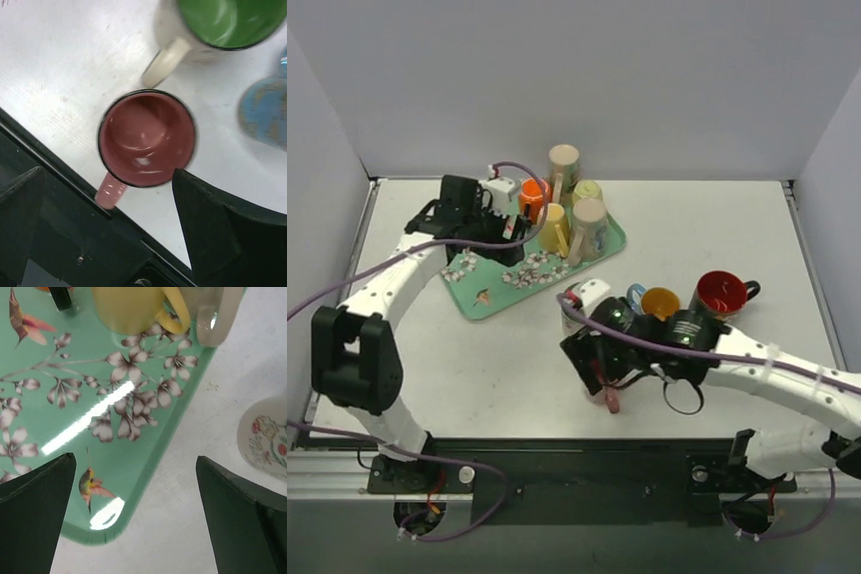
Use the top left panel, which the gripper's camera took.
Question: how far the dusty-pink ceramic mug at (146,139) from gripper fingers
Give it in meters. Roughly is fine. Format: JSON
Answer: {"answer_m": 0.16}

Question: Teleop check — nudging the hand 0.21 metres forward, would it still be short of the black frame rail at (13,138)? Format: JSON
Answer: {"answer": false}

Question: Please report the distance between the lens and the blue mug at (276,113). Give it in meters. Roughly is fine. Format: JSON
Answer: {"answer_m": 0.23}

